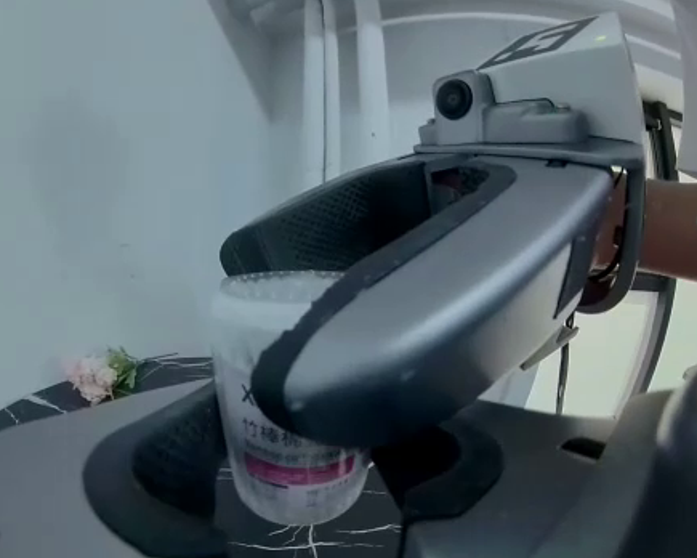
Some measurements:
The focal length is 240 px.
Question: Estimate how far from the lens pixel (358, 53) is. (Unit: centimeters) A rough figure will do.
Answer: 64cm

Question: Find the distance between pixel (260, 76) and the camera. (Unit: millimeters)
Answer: 839mm

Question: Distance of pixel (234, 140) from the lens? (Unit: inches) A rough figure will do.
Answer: 30in

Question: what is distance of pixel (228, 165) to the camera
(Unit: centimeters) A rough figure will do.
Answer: 76cm

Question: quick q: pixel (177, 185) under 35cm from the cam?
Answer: no

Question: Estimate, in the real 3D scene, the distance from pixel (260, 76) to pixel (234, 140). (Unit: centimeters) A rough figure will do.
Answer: 40cm

